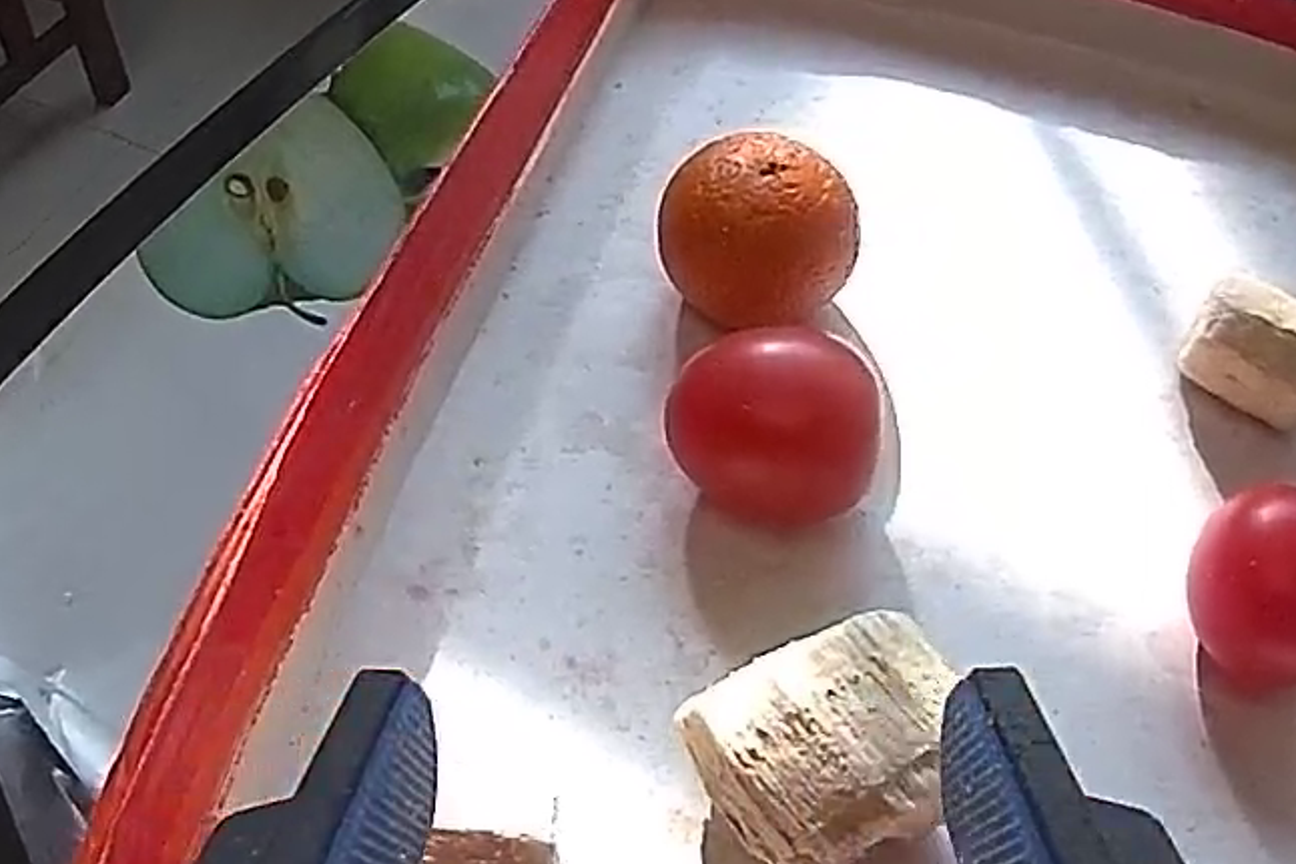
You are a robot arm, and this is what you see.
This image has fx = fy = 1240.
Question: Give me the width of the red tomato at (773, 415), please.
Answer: Around 1.3 inches across.

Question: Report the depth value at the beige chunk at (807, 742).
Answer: It's roughly 5.7 inches from the lens.

